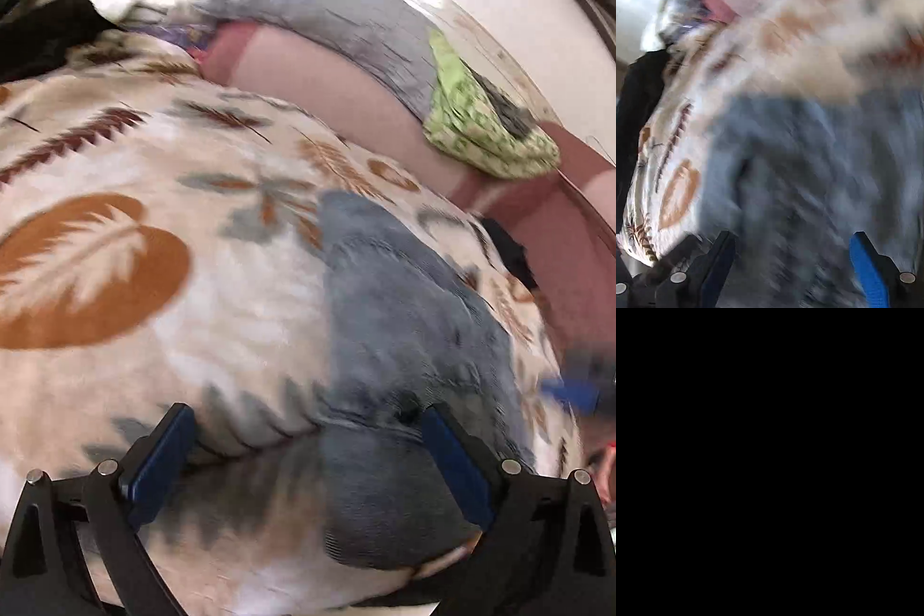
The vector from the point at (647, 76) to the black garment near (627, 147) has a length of 27.6cm.
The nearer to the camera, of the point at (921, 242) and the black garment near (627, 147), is the point at (921, 242).
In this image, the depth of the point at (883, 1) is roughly 22.0cm.
